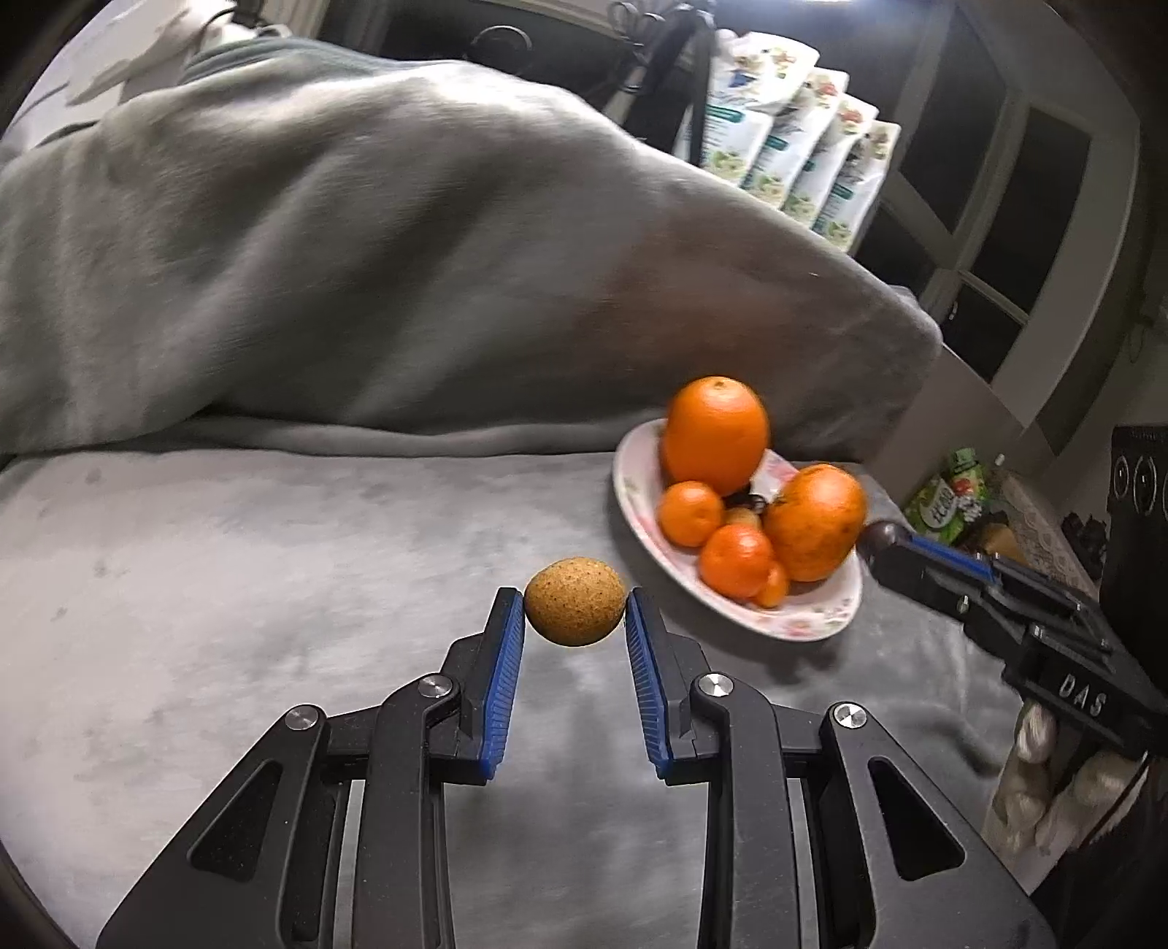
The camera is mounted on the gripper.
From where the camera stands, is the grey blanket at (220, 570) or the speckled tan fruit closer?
the speckled tan fruit
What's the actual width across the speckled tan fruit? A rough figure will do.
3 centimetres
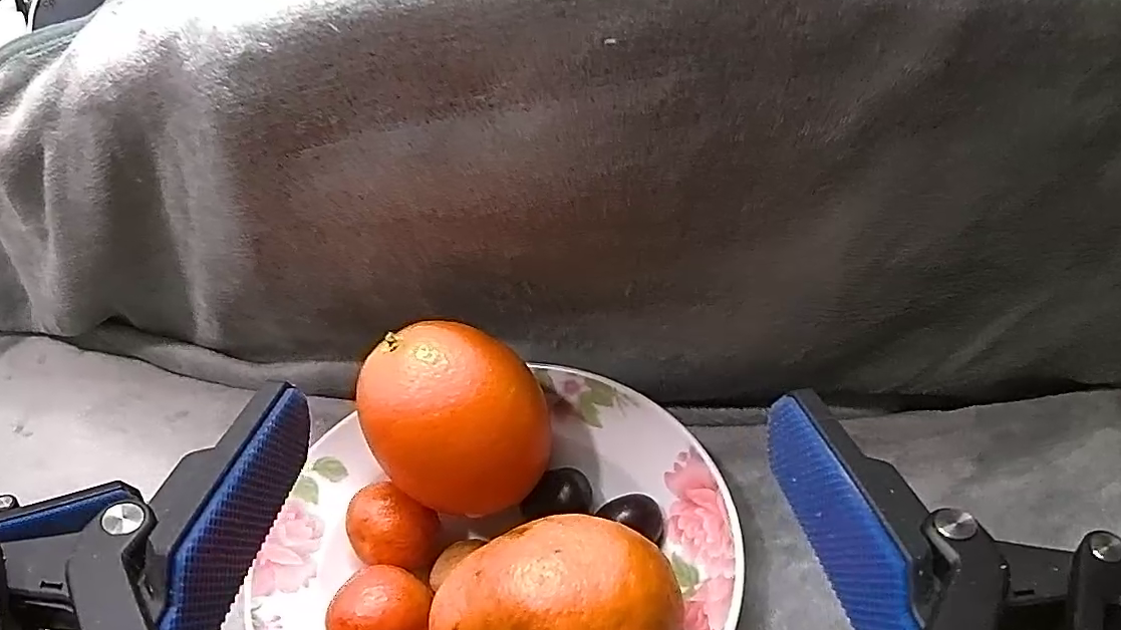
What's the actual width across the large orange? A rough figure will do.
7 centimetres
